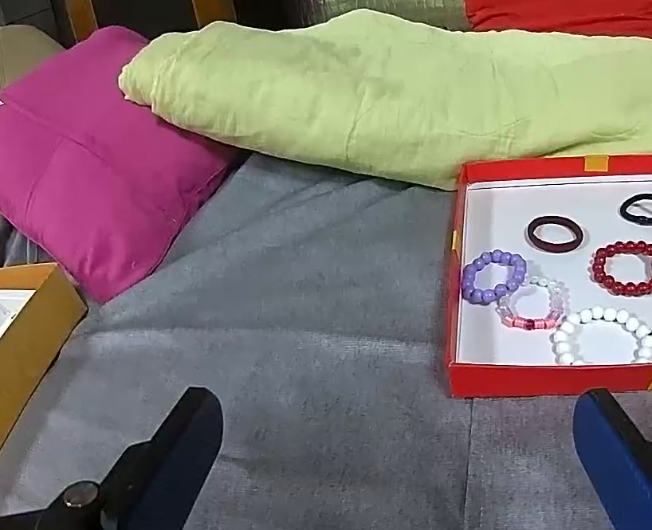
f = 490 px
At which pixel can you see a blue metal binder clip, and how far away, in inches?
no blue metal binder clip in this image
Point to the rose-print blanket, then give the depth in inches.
not in view
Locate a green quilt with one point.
(474, 105)
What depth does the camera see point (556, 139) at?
around 17.1 in
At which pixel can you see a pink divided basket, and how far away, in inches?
no pink divided basket in this image
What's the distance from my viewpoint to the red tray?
around 9.4 in
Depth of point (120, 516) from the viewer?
around 2.8 in
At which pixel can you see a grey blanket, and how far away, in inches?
(314, 470), 10.6 in
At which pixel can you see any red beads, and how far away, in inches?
(630, 267), 12.7 in
